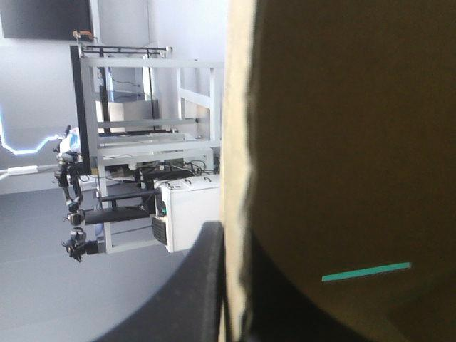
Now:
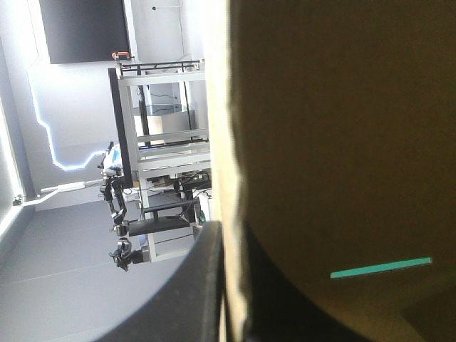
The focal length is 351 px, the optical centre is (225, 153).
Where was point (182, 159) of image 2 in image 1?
[143, 148]
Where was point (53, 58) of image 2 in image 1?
[7, 31]
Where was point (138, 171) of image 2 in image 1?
[97, 157]
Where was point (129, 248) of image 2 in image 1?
[83, 238]
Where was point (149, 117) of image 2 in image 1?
[110, 103]
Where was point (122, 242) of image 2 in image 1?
[76, 232]
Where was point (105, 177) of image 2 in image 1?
[61, 162]
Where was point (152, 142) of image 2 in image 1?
[112, 130]
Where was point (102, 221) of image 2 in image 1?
[54, 209]
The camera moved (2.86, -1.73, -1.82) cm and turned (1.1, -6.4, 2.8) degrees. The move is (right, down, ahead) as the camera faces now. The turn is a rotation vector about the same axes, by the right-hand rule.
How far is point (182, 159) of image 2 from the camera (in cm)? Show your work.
Match in image 1: (143, 148)
Lens distortion: small
Corrected for the turn = (143, 148) rotated by (-1.1, 6.4, -2.8) degrees = (183, 158)
Shift in x = 183 - 182 = 1 px, too small to triangulate
Depth ≈ 297.5 cm
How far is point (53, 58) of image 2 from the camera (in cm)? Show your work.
Match in image 1: (7, 31)
Lens distortion: small
Corrected for the turn = (7, 31) rotated by (-1.1, 6.4, -2.8) degrees = (54, 55)
Shift in y = 55 - 58 = -3 px, too small to triangulate
Depth ≈ 410.7 cm
